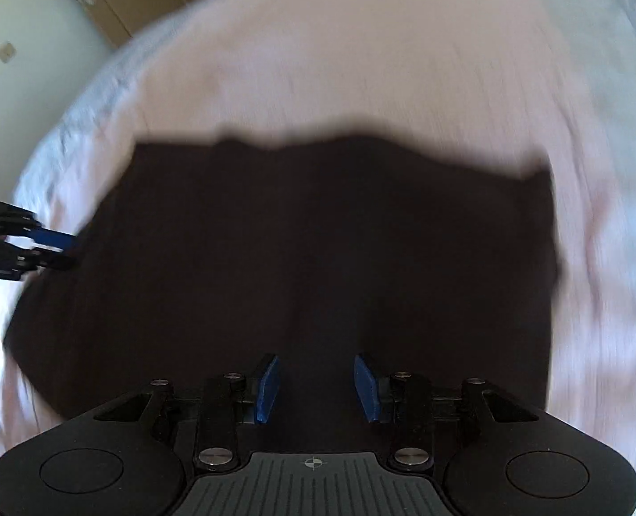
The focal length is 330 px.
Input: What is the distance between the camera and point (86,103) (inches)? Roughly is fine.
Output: approximately 21 in
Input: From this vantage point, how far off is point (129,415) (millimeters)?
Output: approximately 68 mm
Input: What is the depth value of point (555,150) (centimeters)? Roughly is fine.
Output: approximately 20 cm
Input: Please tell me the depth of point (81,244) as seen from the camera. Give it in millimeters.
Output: approximately 283 mm
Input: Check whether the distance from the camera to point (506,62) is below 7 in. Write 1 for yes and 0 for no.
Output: 0
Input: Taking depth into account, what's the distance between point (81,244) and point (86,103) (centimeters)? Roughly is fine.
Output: approximately 50 cm
